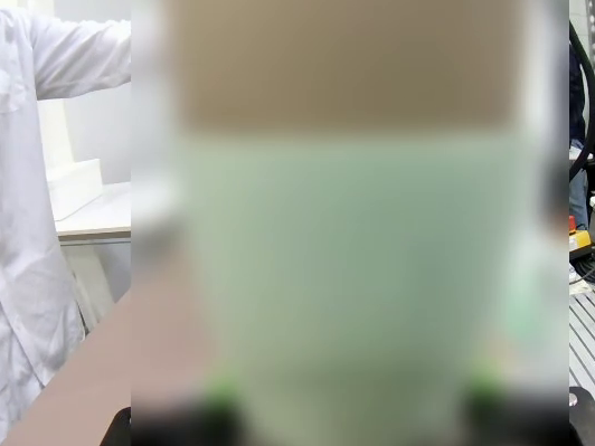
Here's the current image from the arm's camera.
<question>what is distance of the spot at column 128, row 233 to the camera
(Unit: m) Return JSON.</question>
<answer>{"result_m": 1.103}</answer>
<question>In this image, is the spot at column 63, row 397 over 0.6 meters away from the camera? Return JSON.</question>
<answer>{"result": false}</answer>
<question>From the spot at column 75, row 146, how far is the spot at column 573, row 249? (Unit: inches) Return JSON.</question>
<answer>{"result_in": 81.3}</answer>
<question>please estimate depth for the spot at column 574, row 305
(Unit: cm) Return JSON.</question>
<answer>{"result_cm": 69.7}</answer>
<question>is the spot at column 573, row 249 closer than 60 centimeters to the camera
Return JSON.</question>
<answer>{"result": false}</answer>
